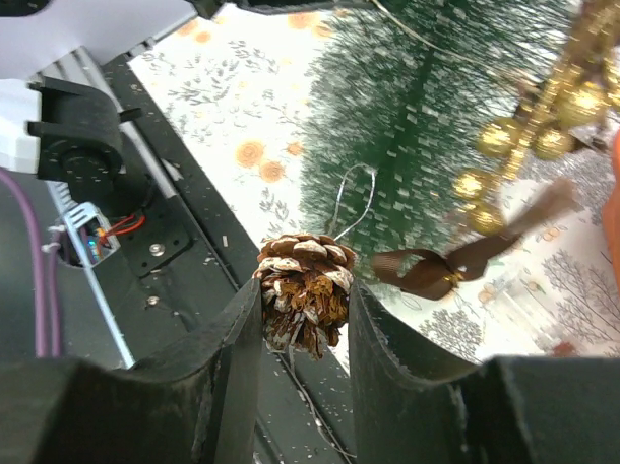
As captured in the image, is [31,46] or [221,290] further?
[31,46]

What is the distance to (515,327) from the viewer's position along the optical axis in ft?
1.115

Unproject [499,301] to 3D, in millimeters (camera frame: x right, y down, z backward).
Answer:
(168, 62, -351)

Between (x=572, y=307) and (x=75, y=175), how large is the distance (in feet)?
1.472

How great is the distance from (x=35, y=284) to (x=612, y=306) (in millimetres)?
577

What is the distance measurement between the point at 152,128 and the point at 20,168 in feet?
0.682

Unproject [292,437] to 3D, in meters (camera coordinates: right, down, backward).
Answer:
(-0.015, 0.176, -0.336)

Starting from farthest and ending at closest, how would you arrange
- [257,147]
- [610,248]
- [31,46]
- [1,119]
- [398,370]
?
[31,46] > [257,147] > [610,248] > [1,119] > [398,370]

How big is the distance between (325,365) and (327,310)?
245mm

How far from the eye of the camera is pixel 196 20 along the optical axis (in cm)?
58.2

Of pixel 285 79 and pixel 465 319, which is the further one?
pixel 285 79

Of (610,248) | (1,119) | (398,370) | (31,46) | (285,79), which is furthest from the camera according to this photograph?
(31,46)

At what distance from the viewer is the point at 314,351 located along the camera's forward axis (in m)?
0.138

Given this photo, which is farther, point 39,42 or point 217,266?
point 39,42

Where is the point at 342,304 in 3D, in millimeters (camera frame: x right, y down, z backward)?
(9, 21, -115)

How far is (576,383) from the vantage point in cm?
3.2

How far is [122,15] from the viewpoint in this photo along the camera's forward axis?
1.980 ft

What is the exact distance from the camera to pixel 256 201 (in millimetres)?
438

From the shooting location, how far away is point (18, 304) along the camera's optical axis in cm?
43.6

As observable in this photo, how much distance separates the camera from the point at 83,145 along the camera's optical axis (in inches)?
13.18

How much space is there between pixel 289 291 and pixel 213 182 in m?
0.353

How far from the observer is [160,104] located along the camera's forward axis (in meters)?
0.525

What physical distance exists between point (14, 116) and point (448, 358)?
1.220 ft
